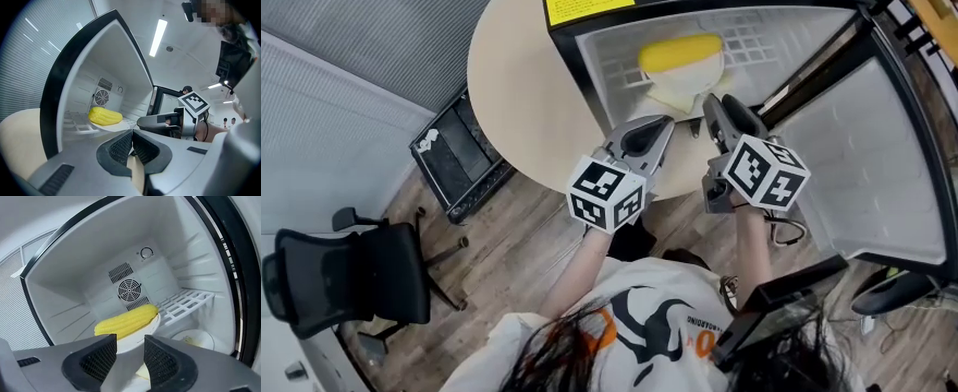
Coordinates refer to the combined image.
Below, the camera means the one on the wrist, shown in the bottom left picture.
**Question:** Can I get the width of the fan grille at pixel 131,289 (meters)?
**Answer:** Approx. 0.080 m.

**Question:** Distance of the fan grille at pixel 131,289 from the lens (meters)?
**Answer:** Approx. 0.318 m.

